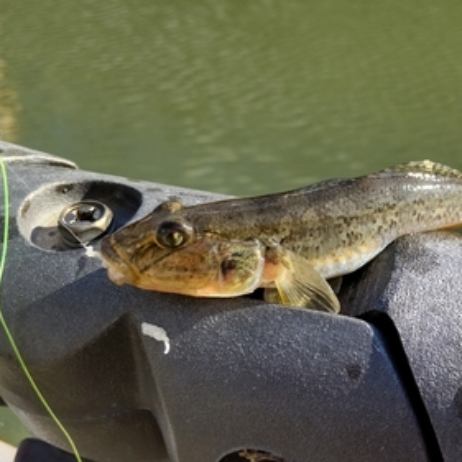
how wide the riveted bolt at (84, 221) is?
14 millimetres.

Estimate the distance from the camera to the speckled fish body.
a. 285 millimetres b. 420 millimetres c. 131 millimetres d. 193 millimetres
a

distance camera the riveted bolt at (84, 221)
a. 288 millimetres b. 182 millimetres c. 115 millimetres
a

